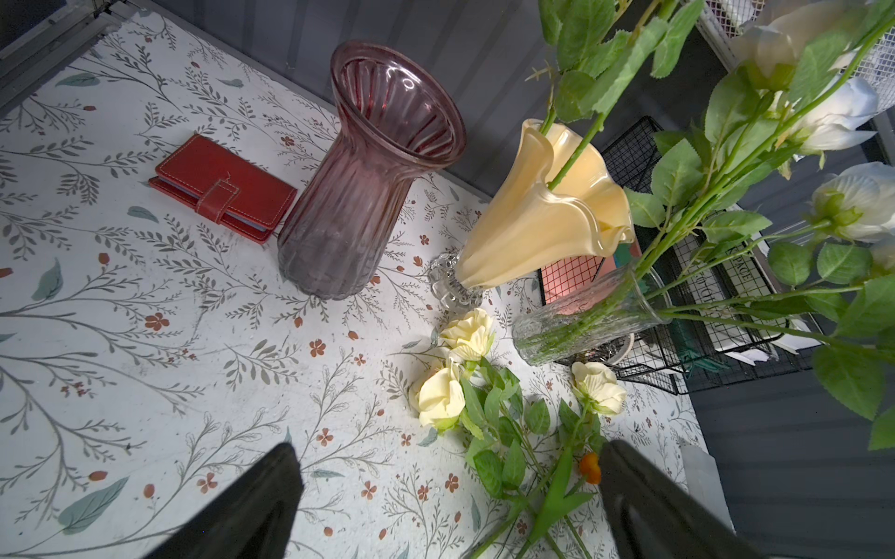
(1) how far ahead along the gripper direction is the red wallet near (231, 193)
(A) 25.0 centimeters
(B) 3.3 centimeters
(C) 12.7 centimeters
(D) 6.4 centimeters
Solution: A
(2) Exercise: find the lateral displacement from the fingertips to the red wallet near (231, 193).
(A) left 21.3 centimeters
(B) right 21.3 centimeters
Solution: A
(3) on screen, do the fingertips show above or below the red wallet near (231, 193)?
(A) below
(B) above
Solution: A
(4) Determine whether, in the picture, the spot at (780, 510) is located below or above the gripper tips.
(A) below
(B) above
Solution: A
